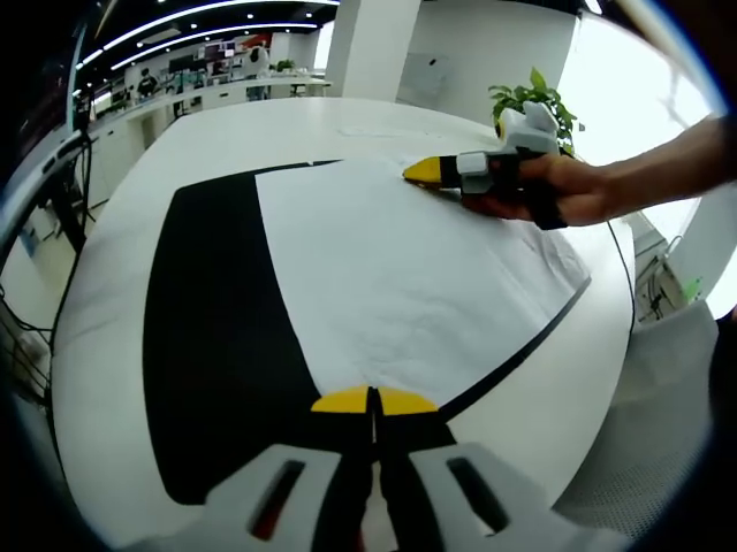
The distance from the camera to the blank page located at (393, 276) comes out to 177 mm.
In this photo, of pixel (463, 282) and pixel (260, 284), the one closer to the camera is pixel (260, 284).
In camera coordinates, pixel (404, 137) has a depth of 467 mm.
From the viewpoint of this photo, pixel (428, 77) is 2326 mm away.
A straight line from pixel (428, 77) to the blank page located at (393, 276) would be 3462 mm long.
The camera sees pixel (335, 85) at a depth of 2139 mm.
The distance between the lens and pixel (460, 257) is 203 mm.
